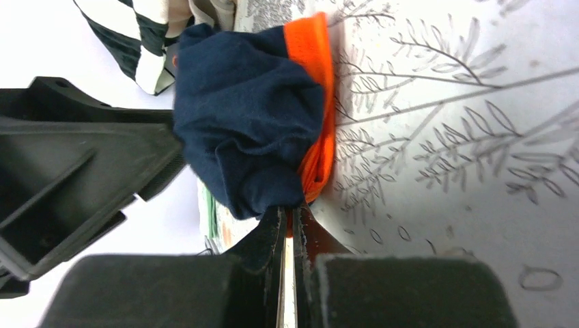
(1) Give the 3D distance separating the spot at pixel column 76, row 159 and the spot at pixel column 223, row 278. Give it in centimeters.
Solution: roughly 12.5cm
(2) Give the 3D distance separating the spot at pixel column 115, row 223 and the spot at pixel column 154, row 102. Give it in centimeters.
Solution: roughly 58.1cm
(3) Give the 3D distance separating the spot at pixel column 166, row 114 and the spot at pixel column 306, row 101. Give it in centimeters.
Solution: roughly 9.7cm
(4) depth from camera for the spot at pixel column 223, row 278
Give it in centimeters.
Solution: 3.3cm, roughly.
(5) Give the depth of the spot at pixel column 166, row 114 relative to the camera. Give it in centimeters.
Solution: The depth is 17.8cm.
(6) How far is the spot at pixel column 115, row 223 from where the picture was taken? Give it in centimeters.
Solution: Estimated at 15.7cm.
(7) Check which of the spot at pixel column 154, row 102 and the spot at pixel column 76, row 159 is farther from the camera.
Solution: I think the spot at pixel column 154, row 102.
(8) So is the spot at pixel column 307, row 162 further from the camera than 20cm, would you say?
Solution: no
